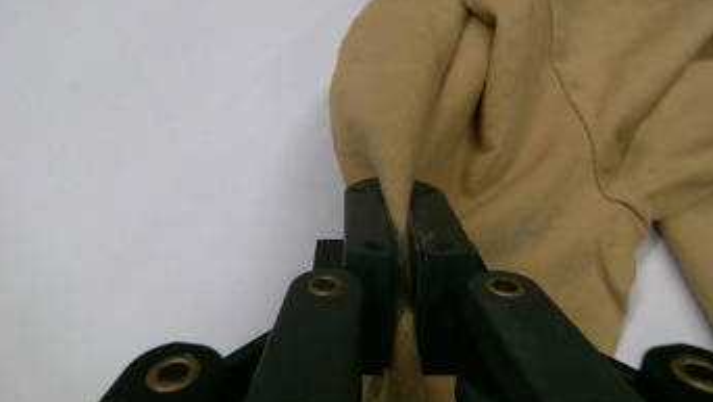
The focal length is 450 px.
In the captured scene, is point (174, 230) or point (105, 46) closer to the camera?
point (174, 230)

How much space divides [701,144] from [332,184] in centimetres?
12.8

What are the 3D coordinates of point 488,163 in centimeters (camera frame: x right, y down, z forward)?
(4.3, -1.2, 14.7)

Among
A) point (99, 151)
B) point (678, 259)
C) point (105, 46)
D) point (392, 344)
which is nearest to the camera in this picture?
point (392, 344)

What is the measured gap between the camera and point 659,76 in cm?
16.4

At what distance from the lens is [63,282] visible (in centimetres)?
16.7

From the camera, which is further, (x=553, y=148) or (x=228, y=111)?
(x=228, y=111)

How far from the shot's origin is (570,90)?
16.7 centimetres

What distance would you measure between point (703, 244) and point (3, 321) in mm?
236

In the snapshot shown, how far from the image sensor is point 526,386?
5.4cm

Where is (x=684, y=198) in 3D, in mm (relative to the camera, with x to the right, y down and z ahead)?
(105, -1, 143)

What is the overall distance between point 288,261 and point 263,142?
0.183ft

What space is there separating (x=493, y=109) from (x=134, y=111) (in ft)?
0.519

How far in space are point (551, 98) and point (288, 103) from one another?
4.21 inches

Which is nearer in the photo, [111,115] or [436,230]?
[436,230]

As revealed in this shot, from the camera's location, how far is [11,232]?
181mm

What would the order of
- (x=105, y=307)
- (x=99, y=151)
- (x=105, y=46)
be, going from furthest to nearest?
1. (x=105, y=46)
2. (x=99, y=151)
3. (x=105, y=307)

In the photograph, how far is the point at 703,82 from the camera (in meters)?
0.162

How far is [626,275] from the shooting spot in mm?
131

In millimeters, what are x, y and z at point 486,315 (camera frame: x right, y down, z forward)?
(20, 17, 68)

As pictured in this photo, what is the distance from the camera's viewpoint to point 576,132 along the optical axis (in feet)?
0.519

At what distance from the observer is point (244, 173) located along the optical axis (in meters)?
0.184

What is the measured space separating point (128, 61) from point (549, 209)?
0.205 m
